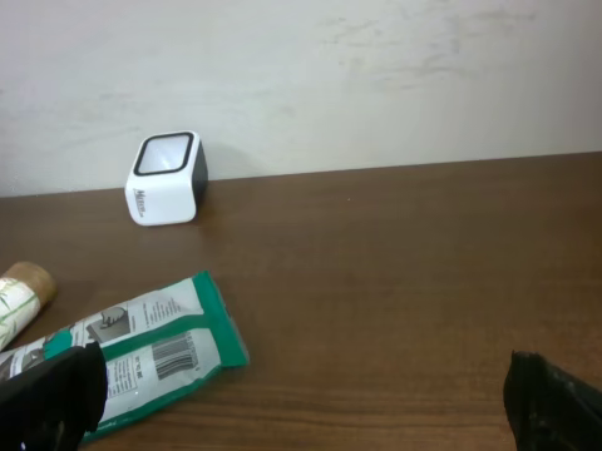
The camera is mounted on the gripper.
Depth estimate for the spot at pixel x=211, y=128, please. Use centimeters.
61 centimeters
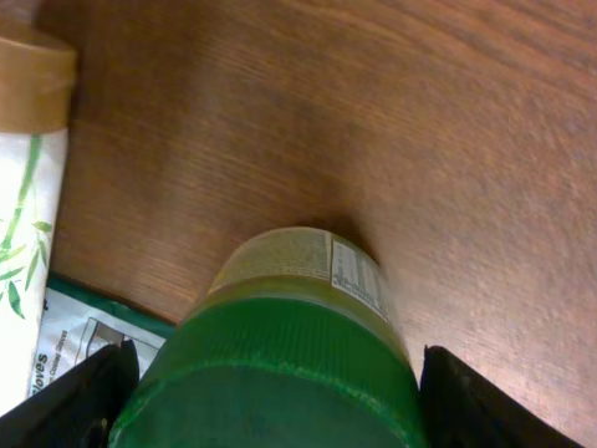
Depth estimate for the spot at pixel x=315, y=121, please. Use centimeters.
14 centimeters
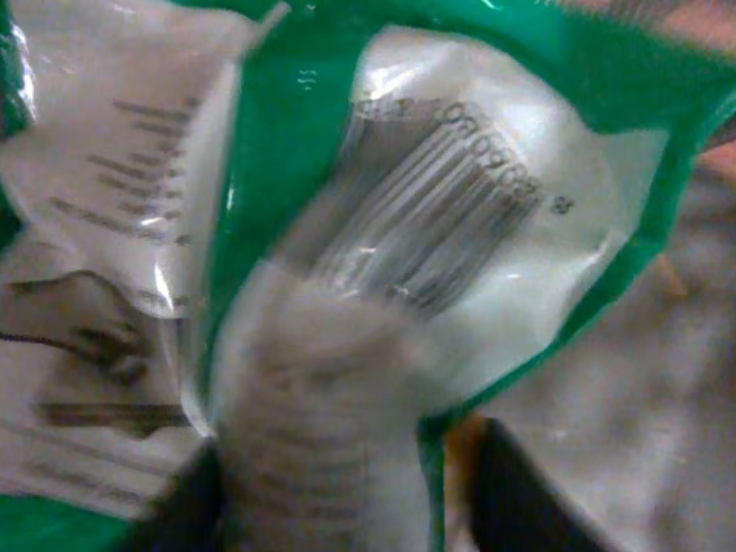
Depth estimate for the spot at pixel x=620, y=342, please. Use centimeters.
14 centimeters
